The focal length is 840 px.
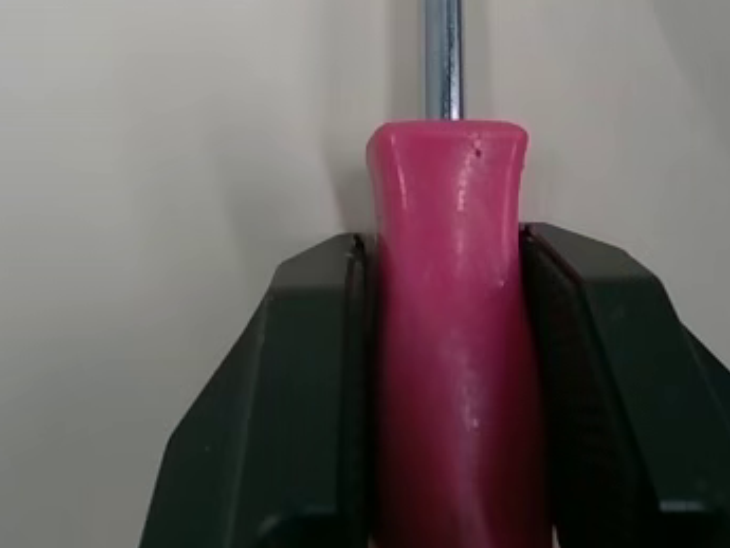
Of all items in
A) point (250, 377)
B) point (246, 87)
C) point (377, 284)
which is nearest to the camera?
point (250, 377)

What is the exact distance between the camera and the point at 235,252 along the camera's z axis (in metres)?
0.108

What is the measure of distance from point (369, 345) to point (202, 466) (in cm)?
2.7

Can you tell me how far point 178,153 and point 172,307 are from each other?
0.021 meters

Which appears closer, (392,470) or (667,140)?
(392,470)

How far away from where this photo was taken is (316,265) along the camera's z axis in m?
0.087

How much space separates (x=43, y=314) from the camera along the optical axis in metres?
0.109

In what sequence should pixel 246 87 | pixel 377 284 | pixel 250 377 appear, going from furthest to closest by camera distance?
pixel 246 87 → pixel 377 284 → pixel 250 377

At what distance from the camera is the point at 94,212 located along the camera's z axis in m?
0.111

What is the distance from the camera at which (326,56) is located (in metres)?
0.112

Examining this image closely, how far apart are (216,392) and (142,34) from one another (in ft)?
0.212

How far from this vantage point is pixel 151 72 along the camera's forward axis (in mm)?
114

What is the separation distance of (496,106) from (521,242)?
0.024m

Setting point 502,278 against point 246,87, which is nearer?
point 502,278

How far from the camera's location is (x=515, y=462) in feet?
0.264

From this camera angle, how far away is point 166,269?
0.109 metres

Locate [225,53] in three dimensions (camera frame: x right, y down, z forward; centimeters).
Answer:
(-2.0, -3.0, 11.3)

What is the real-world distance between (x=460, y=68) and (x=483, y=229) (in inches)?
1.07

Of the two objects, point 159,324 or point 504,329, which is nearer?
point 504,329

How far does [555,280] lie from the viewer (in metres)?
0.079

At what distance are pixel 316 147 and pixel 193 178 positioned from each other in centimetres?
1.7

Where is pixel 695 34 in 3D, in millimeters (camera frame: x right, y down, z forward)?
(45, -33, 110)

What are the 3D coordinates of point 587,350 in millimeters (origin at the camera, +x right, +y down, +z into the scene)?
(18, 6, 69)
